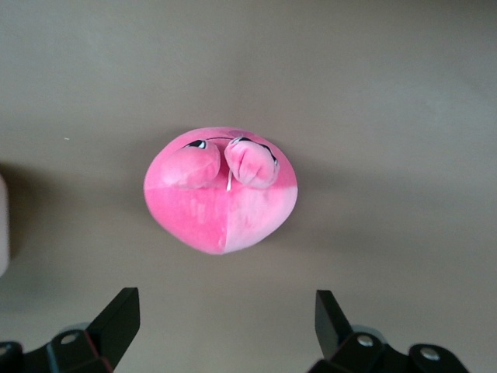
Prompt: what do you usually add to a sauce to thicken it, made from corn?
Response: cornstarch

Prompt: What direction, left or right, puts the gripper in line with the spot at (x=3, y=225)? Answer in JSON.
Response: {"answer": "left"}

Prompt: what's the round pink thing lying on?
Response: a plain grey surface

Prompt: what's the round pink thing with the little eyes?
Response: a plush toy

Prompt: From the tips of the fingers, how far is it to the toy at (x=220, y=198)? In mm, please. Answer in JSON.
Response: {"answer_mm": 160}

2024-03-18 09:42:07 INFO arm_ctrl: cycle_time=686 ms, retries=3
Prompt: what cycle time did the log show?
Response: the log showed a cycle time of 686 ms.

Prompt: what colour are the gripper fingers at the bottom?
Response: black

